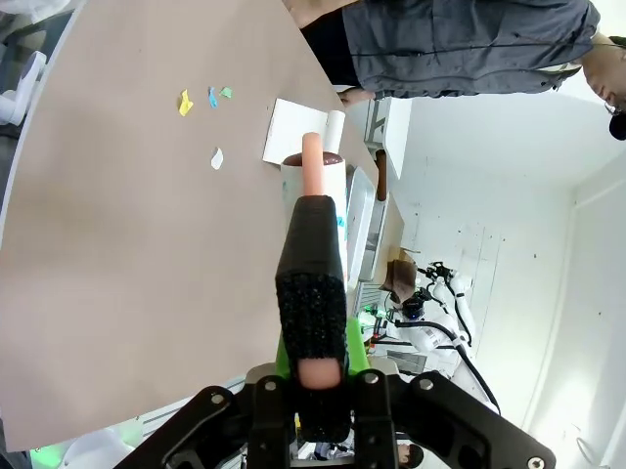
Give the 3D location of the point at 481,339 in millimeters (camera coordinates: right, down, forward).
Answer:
(1853, 997, 3688)

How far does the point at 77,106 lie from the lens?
0.717 feet

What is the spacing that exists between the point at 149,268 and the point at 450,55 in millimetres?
748

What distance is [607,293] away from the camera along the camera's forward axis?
2.233 m

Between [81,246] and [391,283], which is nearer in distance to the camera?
[81,246]

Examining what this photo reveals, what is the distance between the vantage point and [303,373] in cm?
10.4

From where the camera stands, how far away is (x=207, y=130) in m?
0.382

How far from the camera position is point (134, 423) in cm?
50.3

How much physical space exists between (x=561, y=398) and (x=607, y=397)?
896 mm

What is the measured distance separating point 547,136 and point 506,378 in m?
2.636

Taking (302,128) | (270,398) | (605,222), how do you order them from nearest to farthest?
(270,398) < (302,128) < (605,222)

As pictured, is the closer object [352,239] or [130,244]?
[130,244]

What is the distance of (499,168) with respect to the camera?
3668 mm

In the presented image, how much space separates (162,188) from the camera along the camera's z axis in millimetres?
336

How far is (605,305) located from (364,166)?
259.5 cm

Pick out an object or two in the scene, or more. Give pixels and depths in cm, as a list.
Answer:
- black roller handle (311, 274): 9.0 cm
- counter (127, 254): 30.7 cm

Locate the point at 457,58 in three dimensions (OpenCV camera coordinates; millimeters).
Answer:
(314, -446, 684)

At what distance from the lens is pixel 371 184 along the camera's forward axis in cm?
112.6
